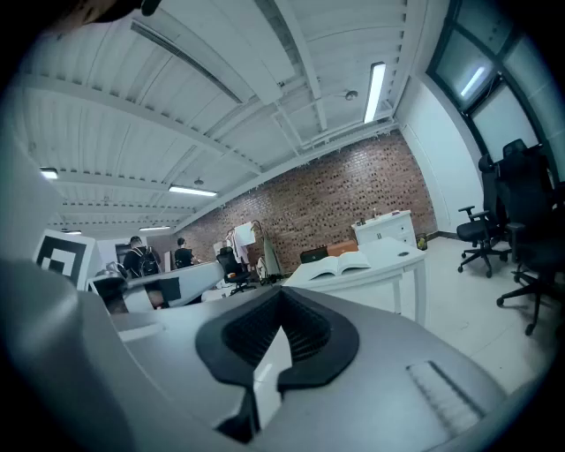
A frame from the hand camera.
1. What is the distance between the camera and the book near (343, 262) (feet)? Just the number.
2.3
2. Of the spot at (280, 186) and the spot at (366, 164), which has the smaller depth?
spot at (366, 164)
3. What's the distance from my viewpoint to the table near (393, 264) (feet)? Just the number.
1.7
4. Compute the depth of the spot at (379, 237) in camera coordinates. Give it in feet. Just the number.
6.3
5. Taking depth into account, what's the distance between the spot at (198, 151) and the spot at (280, 186) (feet)? Just the number.
6.1
6. in the picture how much farther away the spot at (198, 151) is than the spot at (175, 136)
Give it in feet. Just the number.
2.0
7. Depth reading at the spot at (378, 124) (feet)? Just the number.
7.0
8. Estimate how far from the lens the spot at (390, 186) is. Give it in feet. Just the number.
7.1
